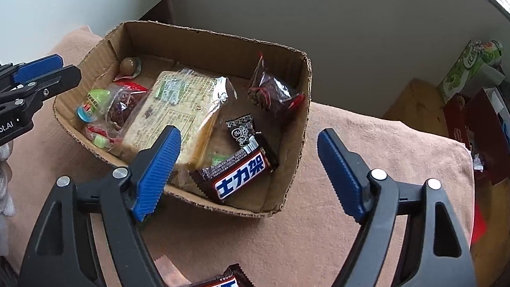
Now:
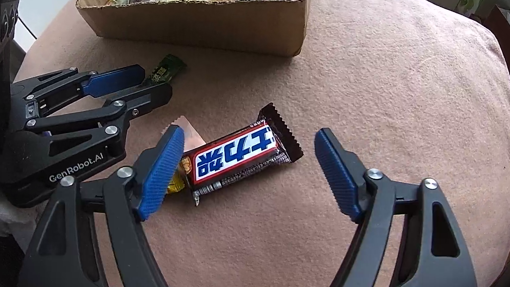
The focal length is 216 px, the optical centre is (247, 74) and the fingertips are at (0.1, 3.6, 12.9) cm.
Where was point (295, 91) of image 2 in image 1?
[259, 247]
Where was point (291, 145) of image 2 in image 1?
out of view
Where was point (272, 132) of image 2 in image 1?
[237, 284]
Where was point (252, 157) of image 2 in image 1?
out of view
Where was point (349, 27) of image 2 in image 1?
[323, 182]
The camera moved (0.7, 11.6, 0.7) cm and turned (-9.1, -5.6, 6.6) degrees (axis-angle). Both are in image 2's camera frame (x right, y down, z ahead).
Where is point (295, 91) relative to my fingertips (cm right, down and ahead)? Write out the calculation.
In image 1: (259, 247)
Lens distortion: too large to triangulate
Depth: about 16.2 cm
Right of the camera = (x - centre x) * depth / focal length = (295 - 247) * 16.2 / 216 = 3.6 cm
Down from the camera = (y - centre y) * depth / focal length = (91 - 74) * 16.2 / 216 = 1.3 cm
Offset = (right, down, depth) - fingertips = (3.6, 1.3, 16.2) - (0.1, 3.6, 12.9) = (3.5, -2.3, 3.3) cm
Would closing now pinch that exact spot? no
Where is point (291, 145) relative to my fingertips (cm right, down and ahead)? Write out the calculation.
In image 1: out of view, so can't triangulate
Depth: about 13.1 cm
Right of the camera: about 2.8 cm
Down from the camera: about 4.6 cm
Offset = (right, down, depth) - fingertips = (2.8, 4.6, 13.1) - (0.1, 3.6, 12.9) = (2.7, 1.0, 0.2) cm
Would closing now pinch that exact spot? maybe
